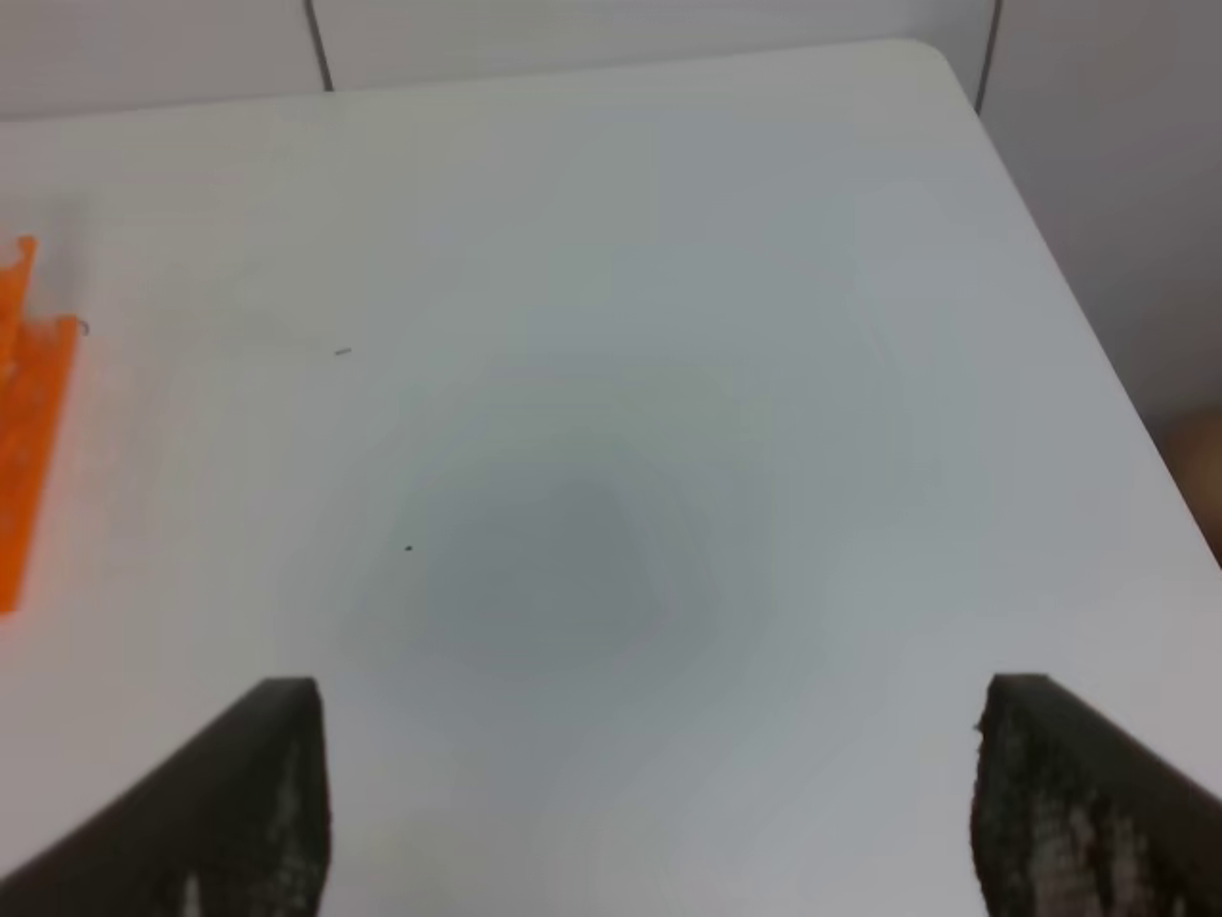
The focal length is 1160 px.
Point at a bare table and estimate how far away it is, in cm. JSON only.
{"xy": [631, 383], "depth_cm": 52.3}
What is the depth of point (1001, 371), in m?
0.520
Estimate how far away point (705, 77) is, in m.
0.687
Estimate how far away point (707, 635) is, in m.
0.434
